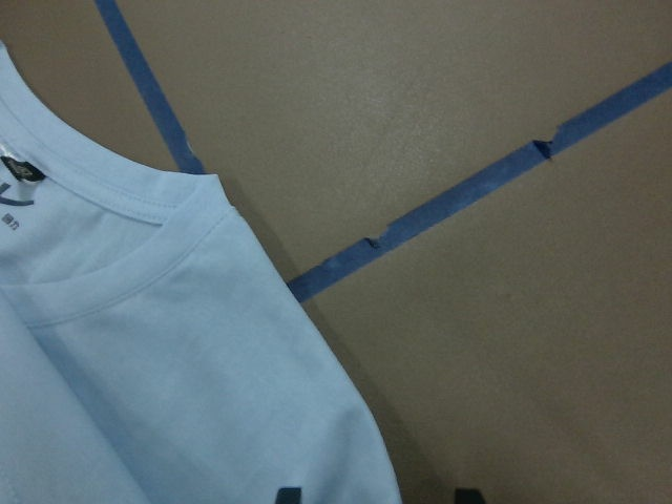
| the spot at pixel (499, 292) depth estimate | 0.179 metres |
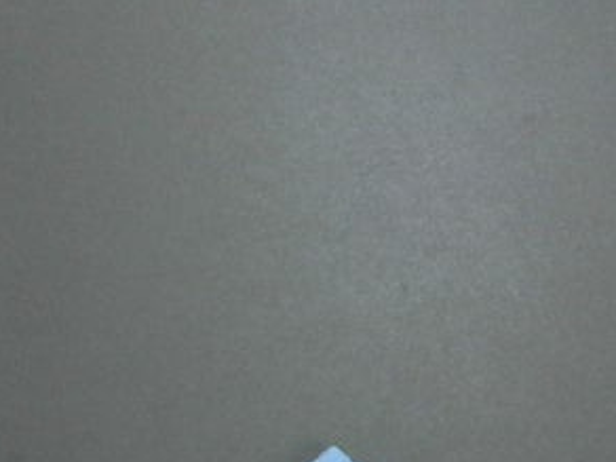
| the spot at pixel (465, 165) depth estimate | 0.254 metres |
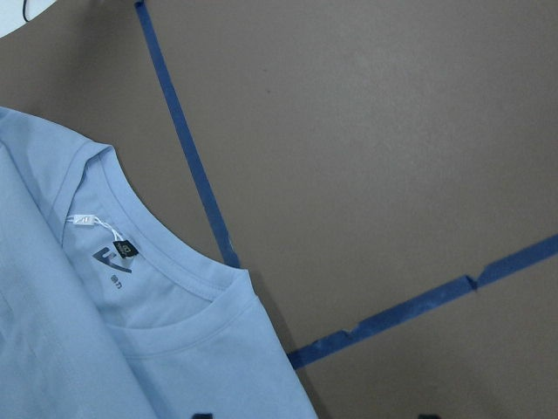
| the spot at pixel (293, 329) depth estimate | 0.236 metres |
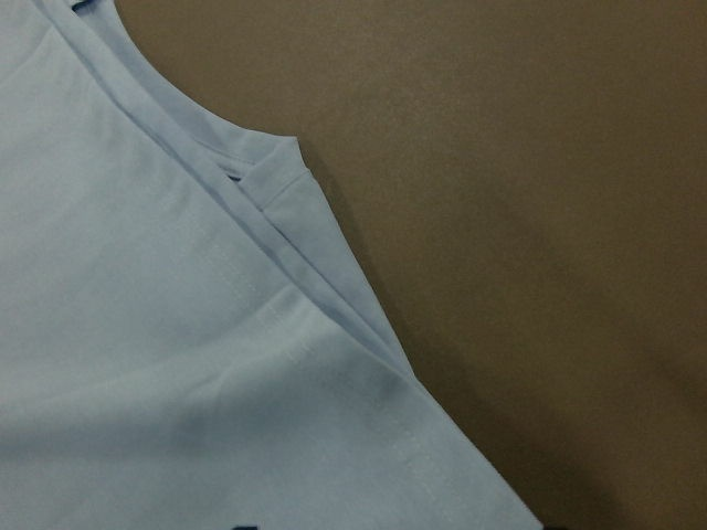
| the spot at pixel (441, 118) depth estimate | 0.217 metres |
